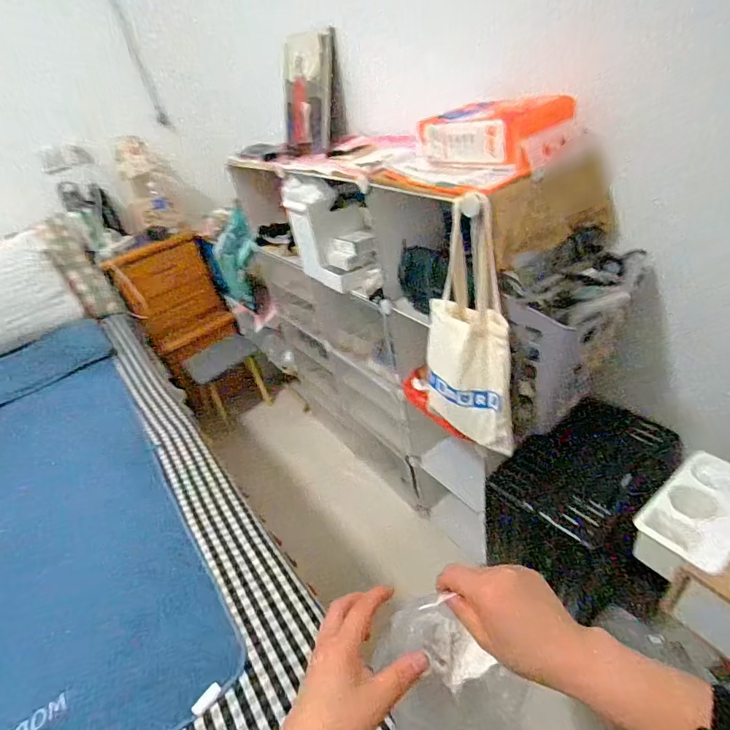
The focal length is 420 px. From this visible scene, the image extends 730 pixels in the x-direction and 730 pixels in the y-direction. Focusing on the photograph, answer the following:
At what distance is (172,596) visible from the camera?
0.797 meters

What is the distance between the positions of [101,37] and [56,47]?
176 millimetres

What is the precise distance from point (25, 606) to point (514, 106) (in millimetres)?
1318

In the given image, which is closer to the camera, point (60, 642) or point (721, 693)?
point (721, 693)

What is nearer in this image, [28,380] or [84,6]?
[28,380]

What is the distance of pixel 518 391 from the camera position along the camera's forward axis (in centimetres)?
88.3

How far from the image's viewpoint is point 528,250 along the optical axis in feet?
2.499

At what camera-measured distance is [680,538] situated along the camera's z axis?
676 mm

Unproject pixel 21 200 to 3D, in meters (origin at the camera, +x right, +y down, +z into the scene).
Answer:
(-1.453, -0.697, 1.789)

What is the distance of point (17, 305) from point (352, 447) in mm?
1418

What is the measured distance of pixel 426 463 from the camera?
1367 mm

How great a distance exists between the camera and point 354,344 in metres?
1.387

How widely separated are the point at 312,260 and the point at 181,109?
138.6cm

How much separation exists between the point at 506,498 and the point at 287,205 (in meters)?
0.950

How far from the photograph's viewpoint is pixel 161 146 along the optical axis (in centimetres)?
201.6

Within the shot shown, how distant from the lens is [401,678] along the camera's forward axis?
336 mm

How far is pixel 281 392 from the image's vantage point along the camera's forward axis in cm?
228.0

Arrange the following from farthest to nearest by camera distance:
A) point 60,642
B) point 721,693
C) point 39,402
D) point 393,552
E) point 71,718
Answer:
point 393,552 > point 39,402 > point 60,642 > point 71,718 > point 721,693

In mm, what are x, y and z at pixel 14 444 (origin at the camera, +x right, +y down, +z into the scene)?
(-1002, 228, 1208)

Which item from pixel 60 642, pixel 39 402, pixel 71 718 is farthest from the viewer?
pixel 39 402

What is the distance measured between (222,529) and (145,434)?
0.436 metres

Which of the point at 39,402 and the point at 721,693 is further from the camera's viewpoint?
the point at 39,402

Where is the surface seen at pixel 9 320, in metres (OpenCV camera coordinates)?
(-1.353, -0.168, 1.611)
